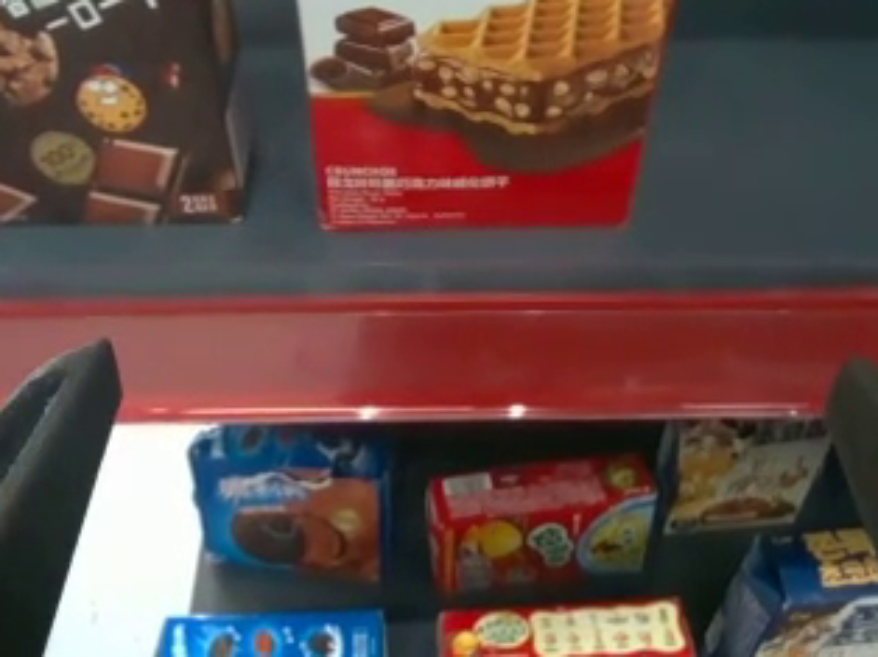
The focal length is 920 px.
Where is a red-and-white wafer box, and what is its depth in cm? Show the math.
Location: (485, 60)
Edges: (306, 74), (658, 74)
Apparent size = 658 - 306 = 352 px
True size ≈ 9.1 cm
Distance from the camera = focal length × true size / apparent size = 920 × 9.1 / 352 = 23.8 cm
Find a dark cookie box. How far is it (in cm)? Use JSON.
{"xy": [51, 60], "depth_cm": 22.7}
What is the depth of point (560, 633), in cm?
53.0
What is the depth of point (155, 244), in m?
0.261
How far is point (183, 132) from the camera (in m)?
0.242
